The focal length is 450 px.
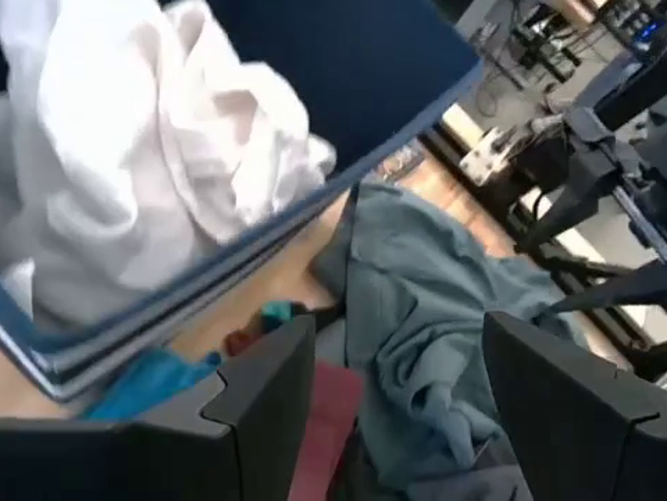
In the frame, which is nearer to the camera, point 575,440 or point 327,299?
point 575,440

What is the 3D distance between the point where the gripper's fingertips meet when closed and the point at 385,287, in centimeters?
36.7

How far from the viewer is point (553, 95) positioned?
2906mm

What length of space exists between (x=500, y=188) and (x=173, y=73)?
555 mm

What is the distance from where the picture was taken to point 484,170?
0.742 m

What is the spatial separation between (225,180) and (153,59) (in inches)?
3.63

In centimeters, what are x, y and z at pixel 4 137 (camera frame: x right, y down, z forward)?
(-20.8, -7.2, 29.3)

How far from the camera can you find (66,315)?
0.977 ft

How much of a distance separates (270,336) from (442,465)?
327mm

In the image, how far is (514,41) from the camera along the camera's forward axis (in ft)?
9.114

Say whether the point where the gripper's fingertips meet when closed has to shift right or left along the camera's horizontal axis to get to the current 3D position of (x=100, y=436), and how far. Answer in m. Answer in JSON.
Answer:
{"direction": "left", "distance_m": 0.034}

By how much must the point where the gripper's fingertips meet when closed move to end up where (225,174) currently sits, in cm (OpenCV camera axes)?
(-8.6, -7.0, 19.5)

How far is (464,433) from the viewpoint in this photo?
0.358 metres

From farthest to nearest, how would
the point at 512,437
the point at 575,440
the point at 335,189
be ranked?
the point at 335,189, the point at 512,437, the point at 575,440

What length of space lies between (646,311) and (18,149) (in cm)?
92.7

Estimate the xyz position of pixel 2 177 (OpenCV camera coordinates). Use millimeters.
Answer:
(-221, -49, 307)

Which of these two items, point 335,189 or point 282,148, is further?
point 282,148

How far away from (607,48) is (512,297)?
2991 millimetres

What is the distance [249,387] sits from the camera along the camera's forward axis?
0.228 feet

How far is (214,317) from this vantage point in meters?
0.434

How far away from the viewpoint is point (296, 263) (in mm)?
508

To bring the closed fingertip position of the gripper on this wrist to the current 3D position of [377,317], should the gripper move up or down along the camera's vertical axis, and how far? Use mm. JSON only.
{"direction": "down", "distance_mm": 47}

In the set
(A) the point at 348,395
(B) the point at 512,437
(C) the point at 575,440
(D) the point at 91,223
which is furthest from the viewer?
(A) the point at 348,395

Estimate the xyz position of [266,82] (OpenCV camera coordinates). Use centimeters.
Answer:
(-4.8, -12.0, 32.4)

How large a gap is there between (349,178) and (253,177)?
9.1 centimetres

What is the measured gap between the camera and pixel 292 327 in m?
0.097
